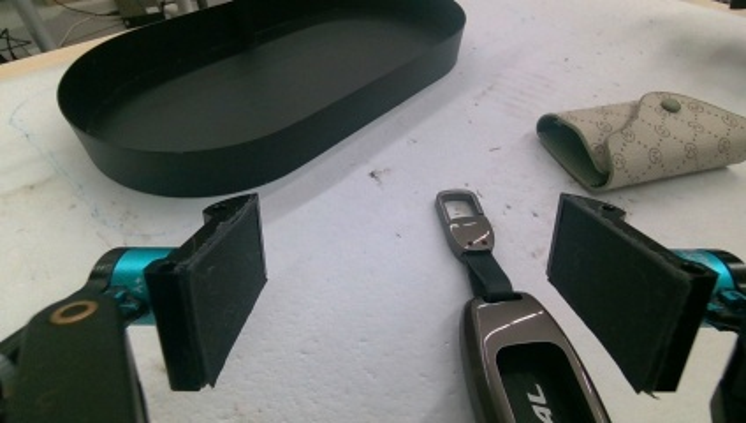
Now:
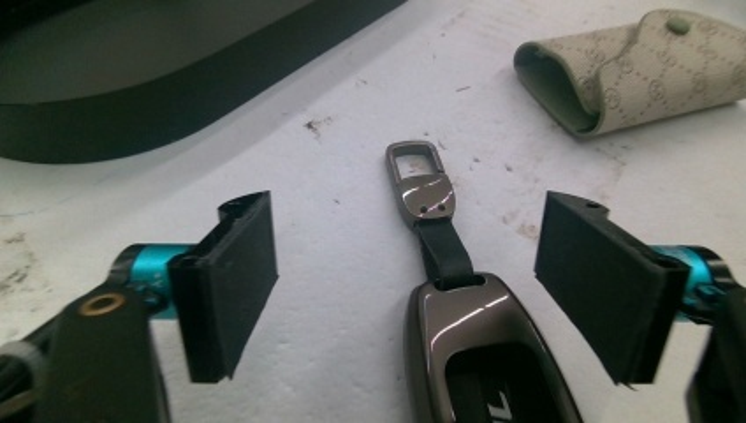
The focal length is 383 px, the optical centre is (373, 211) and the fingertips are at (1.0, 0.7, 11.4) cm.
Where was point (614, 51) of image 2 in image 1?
[619, 124]
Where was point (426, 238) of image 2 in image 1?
[473, 265]
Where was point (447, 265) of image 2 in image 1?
[492, 284]
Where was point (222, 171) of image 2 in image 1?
[306, 208]
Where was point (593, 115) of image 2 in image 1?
[604, 174]
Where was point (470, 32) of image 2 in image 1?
[499, 102]
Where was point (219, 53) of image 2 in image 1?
[309, 118]
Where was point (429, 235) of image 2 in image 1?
[476, 262]
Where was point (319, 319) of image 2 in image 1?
[390, 325]
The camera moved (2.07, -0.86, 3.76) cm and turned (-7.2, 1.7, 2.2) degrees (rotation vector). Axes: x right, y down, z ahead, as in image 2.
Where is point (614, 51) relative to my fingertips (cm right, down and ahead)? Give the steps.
In image 1: (619, 124)
Lens distortion: small
Without the rotation = (619, 124) rotated by (7.2, -1.7, -2.2) degrees = (608, 64)
Shift in y = 64 - 51 = 13 px
Pixels from centre = 64 - 211 = -147 px
Depth = (focal length · move down - pixels from centre · move ahead) / shift = (383 · (-0.86) - (-147) · 3.76) / 13 = (-329.38 - (-552.72)) / 13 = 223.34 / 13 = 17.2 cm
Right of the camera ≈ 11.0 cm
Down from the camera ≈ -7.2 cm
Offset = (right, down, depth) - fingertips = (11.0, -7.2, 17.2) - (1.0, 0.7, 11.4) = (10.0, -7.9, 5.8) cm
Between the fingers? no
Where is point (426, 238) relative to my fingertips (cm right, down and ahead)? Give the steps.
In image 1: (473, 265)
Lens distortion: small
Without the rotation = (473, 265) rotated by (7.2, -1.7, -2.2) degrees = (461, 213)
Shift in x = 461 - 426 = 35 px
Pixels from centre = 461 - 373 = 88 px
Depth = (focal length · move right - pixels from centre · move ahead) / shift = (383 · 2.07 - 88 · 3.76) / 35 = (792.81 - 330.88) / 35 = 461.93 / 35 = 13.2 cm
Right of the camera = (x - centre x) · depth / focal length = (426 - 373) · 13.2 / 383 = 1.8 cm
Down from the camera = (y - centre y) · depth / focal length = (238 - 211) · 13.2 / 383 = 0.9 cm
Offset = (right, down, depth) - fingertips = (1.8, 0.9, 13.2) - (1.0, 0.7, 11.4) = (0.8, 0.2, 1.8) cm
Between the fingers? no
